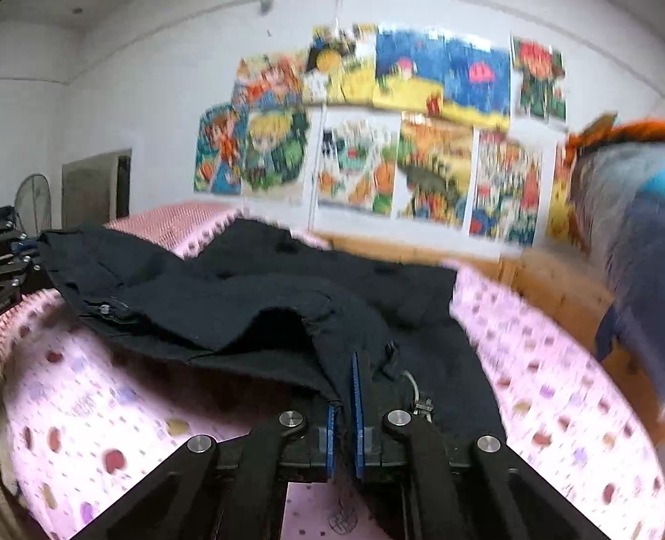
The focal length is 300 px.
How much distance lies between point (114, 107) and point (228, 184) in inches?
41.13

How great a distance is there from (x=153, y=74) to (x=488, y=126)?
1.563 m

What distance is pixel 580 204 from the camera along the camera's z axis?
0.443 meters

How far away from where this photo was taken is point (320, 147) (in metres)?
0.989

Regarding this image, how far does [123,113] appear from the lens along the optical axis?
1.155 meters

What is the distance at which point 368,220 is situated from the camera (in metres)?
1.016

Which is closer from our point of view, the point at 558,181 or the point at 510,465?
the point at 510,465

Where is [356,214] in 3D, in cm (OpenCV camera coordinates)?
(8.5, -19.3, 102.0)

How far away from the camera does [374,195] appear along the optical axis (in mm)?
990

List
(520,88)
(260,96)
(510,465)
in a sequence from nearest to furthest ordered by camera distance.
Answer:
(510,465), (520,88), (260,96)

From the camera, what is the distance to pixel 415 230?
0.984 m

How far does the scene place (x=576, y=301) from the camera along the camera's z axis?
0.478 metres

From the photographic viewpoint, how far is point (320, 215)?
105.2 centimetres

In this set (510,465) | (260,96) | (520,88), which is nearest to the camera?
(510,465)

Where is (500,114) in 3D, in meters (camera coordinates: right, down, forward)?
(0.577, -0.549, 0.800)

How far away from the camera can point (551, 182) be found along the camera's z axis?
810 millimetres

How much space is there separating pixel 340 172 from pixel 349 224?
0.624 feet

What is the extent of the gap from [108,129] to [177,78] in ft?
1.994

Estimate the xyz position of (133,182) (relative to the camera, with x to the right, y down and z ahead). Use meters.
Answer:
(-1.036, -0.465, 1.235)

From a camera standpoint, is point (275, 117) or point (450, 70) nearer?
point (450, 70)

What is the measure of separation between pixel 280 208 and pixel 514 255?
34.61 inches

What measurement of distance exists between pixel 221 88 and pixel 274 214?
24.41 inches

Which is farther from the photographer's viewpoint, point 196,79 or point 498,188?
point 196,79
